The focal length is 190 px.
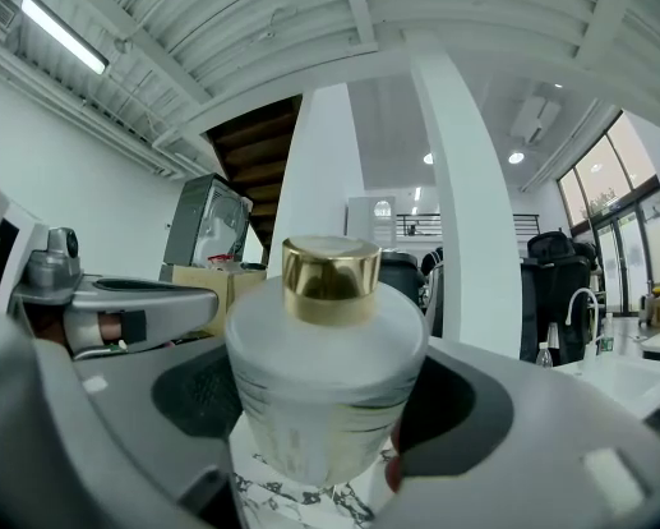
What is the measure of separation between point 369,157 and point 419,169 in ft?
5.00

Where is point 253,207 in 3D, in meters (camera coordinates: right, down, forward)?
(-1.067, -0.776, 2.508)

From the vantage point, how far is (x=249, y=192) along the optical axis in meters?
2.37

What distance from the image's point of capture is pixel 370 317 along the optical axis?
65 millimetres

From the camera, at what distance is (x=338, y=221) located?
6.164 feet

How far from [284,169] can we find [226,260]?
126.6cm

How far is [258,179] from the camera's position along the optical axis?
2155 millimetres

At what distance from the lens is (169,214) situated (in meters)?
2.57

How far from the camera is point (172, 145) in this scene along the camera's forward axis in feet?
6.01

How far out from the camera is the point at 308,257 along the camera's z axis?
2.16 inches

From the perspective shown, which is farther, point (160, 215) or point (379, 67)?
point (160, 215)

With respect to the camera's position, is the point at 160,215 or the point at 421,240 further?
the point at 421,240

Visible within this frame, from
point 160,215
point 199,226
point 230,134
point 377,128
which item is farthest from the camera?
point 377,128

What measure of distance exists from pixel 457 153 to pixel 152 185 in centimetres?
373.8

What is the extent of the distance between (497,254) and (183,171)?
3521 mm

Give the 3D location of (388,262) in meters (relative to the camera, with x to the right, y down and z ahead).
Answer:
(0.285, -0.007, 0.924)

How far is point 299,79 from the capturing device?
3.562ft

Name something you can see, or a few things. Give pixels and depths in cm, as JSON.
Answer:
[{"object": "bottle", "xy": [326, 349], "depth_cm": 5.5}]
